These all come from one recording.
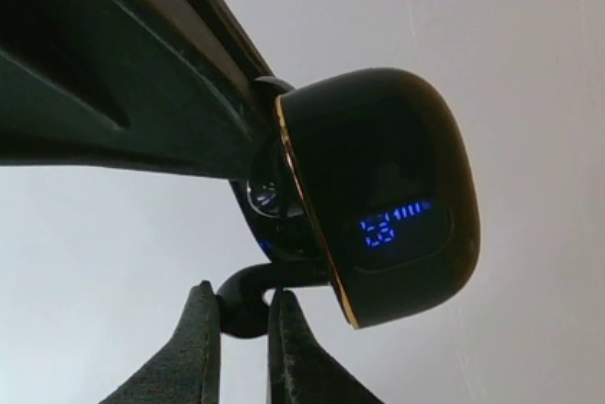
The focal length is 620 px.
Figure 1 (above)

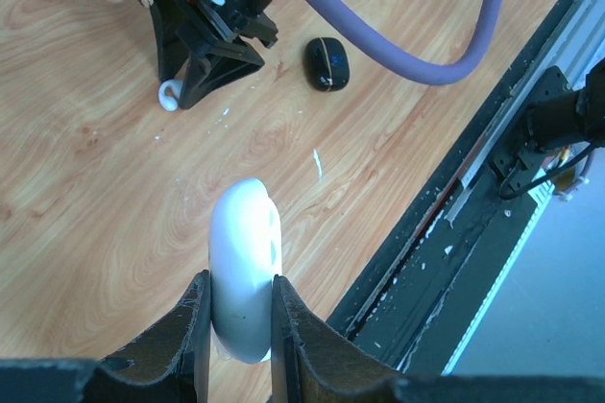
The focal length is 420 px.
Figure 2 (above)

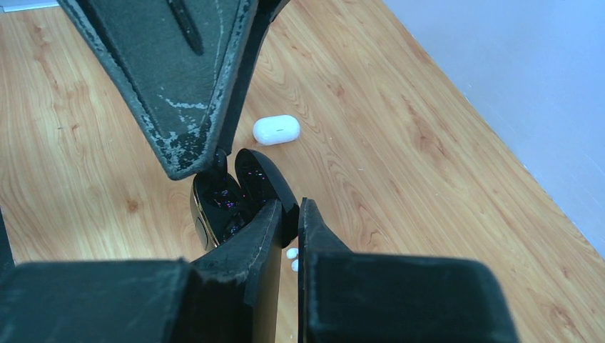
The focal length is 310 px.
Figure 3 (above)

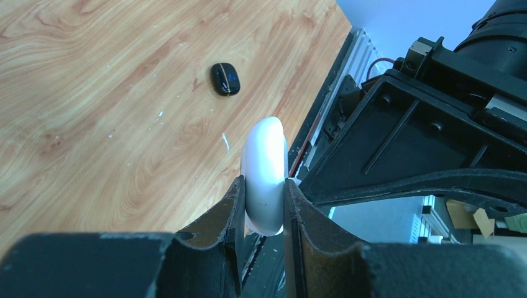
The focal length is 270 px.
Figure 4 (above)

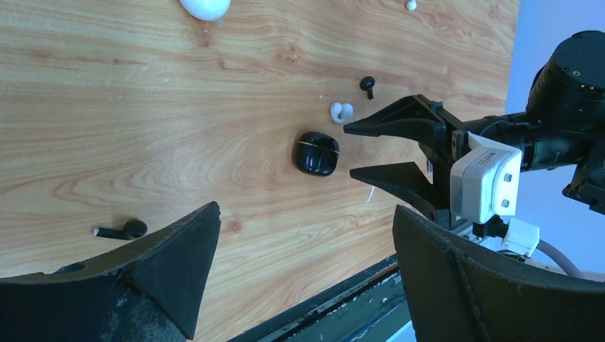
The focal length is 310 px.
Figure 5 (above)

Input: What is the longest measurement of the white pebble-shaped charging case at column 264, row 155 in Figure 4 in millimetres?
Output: Roughly 64 millimeters.
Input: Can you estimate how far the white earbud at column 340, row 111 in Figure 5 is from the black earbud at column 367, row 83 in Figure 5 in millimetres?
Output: Straight line: 58 millimeters.
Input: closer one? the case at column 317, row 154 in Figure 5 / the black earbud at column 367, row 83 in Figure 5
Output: The case, by the look of it.
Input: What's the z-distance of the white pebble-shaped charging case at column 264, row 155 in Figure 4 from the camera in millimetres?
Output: I'd say 138 millimeters.
